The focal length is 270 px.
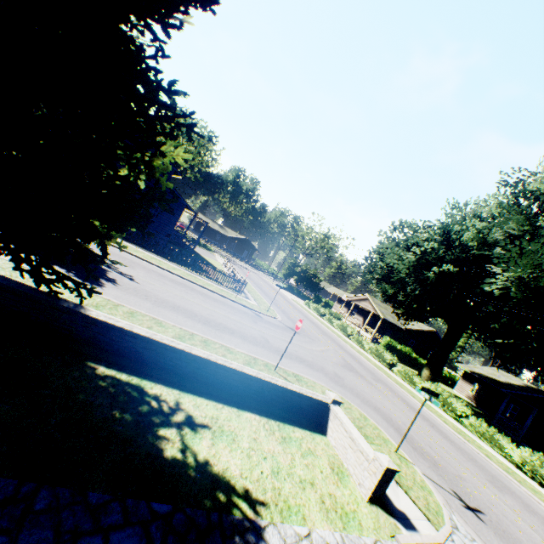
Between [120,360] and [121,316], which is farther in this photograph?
[121,316]

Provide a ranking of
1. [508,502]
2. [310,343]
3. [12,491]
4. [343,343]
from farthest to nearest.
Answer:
1. [343,343]
2. [310,343]
3. [508,502]
4. [12,491]

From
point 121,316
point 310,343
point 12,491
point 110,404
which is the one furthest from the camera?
point 310,343

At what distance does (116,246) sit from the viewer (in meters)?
16.9

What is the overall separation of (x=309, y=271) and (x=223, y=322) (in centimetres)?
4774

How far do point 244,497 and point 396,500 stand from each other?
176 inches

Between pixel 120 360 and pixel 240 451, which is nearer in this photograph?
pixel 240 451

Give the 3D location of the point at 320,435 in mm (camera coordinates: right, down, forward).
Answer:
(1449, 4850, 8062)

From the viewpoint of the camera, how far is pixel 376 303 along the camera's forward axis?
43.9 m

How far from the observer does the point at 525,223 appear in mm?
23359

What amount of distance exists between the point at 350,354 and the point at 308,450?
722 inches

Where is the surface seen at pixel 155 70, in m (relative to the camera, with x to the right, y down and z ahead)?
(-2.21, -3.81, 5.15)

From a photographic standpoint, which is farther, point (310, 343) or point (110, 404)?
point (310, 343)

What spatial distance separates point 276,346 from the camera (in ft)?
47.6

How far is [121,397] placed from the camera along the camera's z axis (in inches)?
215

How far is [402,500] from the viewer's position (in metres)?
6.89

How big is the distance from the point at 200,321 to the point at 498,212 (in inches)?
1176

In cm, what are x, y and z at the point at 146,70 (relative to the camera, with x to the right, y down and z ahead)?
(-236, -380, 512)

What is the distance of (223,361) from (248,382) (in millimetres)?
992

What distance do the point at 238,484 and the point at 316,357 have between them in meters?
12.2

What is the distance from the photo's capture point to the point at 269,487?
17.1ft

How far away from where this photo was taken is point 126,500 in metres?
3.73

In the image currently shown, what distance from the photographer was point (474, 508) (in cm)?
862
